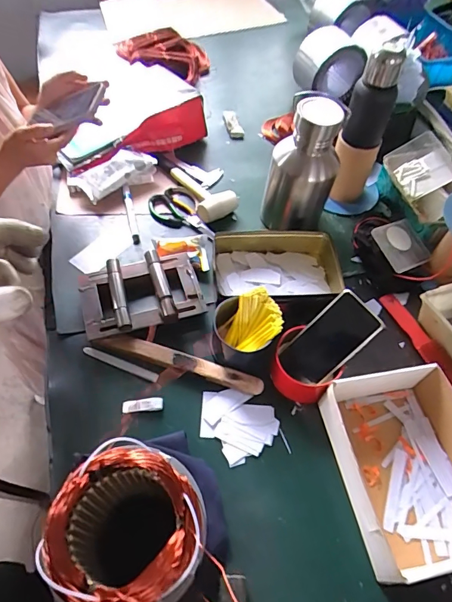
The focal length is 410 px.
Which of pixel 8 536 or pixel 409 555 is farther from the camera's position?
pixel 8 536

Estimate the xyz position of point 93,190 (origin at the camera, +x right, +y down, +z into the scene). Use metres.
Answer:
(-0.276, -0.231, 0.855)

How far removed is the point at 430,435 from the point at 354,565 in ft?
0.728

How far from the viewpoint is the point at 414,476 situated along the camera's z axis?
1.936ft

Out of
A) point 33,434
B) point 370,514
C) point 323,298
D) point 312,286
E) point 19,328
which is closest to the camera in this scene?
point 370,514

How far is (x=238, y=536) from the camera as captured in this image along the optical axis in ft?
1.741

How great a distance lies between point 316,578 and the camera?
1.689 feet

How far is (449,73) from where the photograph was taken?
1.202m

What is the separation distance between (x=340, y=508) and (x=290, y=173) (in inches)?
22.28

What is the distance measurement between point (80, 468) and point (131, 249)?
0.482 m

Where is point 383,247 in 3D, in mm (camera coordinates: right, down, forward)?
(306, -104, 795)

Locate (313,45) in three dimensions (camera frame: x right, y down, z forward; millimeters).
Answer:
(236, -690, 1104)

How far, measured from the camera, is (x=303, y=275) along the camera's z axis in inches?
31.02

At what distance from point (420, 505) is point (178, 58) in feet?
3.968

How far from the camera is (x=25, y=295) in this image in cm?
29.6

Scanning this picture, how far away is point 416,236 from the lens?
82.8cm

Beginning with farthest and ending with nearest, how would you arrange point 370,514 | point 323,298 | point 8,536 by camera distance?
point 8,536 → point 323,298 → point 370,514

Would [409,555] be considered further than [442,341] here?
No

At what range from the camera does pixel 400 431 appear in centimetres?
62.3

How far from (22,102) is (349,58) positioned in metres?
0.786

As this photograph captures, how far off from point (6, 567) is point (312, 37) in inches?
53.91

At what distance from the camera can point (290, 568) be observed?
20.32 inches

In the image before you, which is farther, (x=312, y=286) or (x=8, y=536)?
(x=8, y=536)
